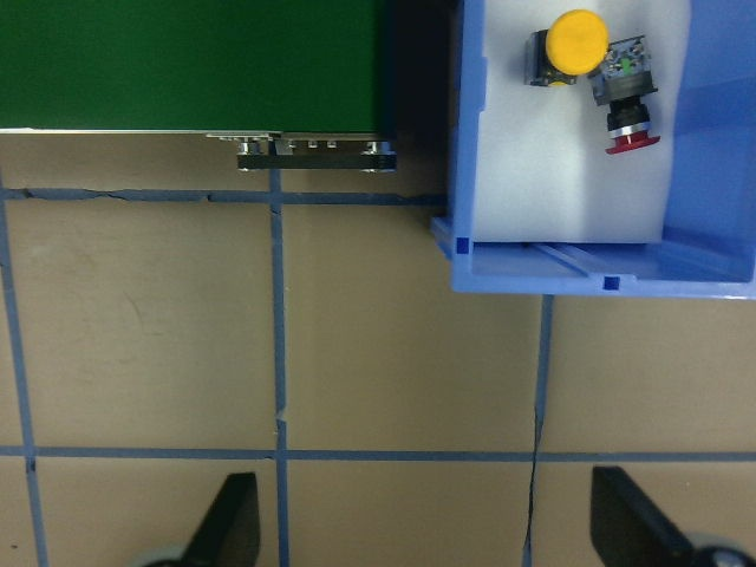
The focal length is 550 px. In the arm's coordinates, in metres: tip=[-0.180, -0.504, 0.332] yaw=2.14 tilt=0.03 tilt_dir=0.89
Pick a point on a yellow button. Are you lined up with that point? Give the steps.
Yellow button: at (579, 36)
Where the gripper would land: (391, 296)
Error right in the picture ≈ 0.119 m
Error up in the picture ≈ 0.182 m
Picture right, in the arm's axes = (cos(yaw), sin(yaw)) = (cos(2.14), sin(2.14)) = (-0.539, 0.842)
Picture up, in the arm's axes = (-sin(yaw), cos(yaw)) = (-0.842, -0.539)
Move = error right * picture right + error up * picture up = 0.119 * (-0.539, 0.842) + 0.182 * (-0.842, -0.539) = (-0.217, 0.002) m
Target = tip + move = (-0.180, -0.504) + (-0.217, 0.002) = (-0.397, -0.502) m
Length of the move = sqrt((-0.217)^2 + 0.002^2) = 0.217 m
Lined up (within 0.02 m)? 0.217 >= 0.02, so no
